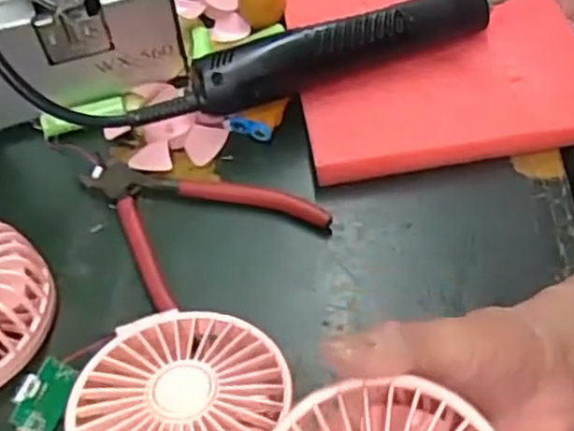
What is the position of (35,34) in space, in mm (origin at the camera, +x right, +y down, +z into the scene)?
(-140, -104, 401)

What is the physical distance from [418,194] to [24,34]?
24.1 cm

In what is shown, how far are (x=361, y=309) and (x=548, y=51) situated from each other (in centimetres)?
21.4

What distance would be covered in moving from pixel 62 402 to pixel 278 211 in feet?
0.47

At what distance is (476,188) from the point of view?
407 millimetres

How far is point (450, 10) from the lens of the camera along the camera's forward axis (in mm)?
431

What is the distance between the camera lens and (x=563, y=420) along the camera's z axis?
0.902 feet

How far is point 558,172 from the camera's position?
411 millimetres

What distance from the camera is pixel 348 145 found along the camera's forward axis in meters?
0.41

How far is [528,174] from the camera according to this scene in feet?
1.35

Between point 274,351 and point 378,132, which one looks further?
point 378,132

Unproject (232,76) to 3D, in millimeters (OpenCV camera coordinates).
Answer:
(-31, -82, 405)

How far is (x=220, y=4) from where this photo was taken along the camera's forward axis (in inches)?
18.93

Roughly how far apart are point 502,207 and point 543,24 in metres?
0.14

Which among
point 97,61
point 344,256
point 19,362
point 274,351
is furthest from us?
point 97,61

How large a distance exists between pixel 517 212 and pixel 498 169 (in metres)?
0.03

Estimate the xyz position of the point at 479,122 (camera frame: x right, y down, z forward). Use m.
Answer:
(0.118, -0.057, 0.413)

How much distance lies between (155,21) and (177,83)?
2.00 inches

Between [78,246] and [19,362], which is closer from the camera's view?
[19,362]

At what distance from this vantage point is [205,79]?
0.41 metres

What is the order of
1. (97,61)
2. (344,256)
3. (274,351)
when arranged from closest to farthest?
(274,351) < (344,256) < (97,61)

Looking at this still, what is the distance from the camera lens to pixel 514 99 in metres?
0.42

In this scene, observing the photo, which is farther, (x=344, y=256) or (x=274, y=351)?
(x=344, y=256)
